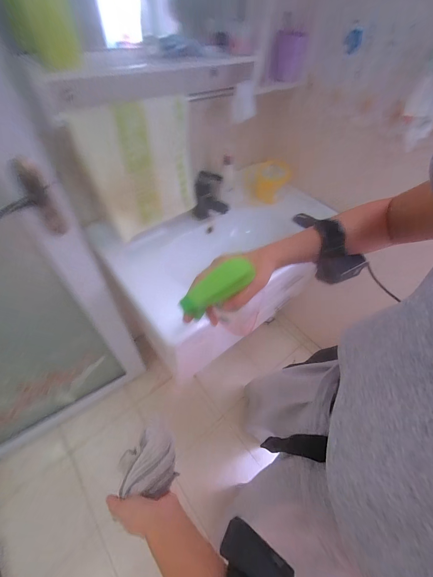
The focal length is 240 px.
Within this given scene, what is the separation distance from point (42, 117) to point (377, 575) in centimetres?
76.1

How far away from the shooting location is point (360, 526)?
18.5 centimetres

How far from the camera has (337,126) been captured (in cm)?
79.9

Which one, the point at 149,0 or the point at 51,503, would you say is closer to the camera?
the point at 51,503

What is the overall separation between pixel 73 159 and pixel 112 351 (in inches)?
27.75

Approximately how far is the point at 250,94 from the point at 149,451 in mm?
922

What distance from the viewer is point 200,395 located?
3.864 ft

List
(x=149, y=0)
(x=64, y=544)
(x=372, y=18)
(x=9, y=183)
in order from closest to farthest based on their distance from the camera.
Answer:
(x=9, y=183) < (x=372, y=18) < (x=64, y=544) < (x=149, y=0)

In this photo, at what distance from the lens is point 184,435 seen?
1067mm

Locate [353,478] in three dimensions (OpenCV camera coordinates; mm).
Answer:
(108, 150, 190)

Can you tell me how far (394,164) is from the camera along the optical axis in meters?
0.65

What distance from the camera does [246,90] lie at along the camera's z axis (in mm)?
705

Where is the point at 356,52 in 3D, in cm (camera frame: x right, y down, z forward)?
(40.0, -67.6, 69.1)

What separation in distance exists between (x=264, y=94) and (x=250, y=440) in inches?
52.57

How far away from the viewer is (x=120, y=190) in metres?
0.65

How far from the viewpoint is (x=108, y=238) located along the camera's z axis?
0.71 m

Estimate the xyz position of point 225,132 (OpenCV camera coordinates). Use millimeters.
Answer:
(32, -524, 811)

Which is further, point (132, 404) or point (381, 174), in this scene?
point (132, 404)

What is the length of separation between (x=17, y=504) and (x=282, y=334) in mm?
1399

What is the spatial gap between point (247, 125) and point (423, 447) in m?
0.94

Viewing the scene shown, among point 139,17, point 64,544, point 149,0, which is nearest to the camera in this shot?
point 64,544

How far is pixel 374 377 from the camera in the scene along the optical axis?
0.684 ft

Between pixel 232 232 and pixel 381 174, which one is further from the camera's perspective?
pixel 232 232
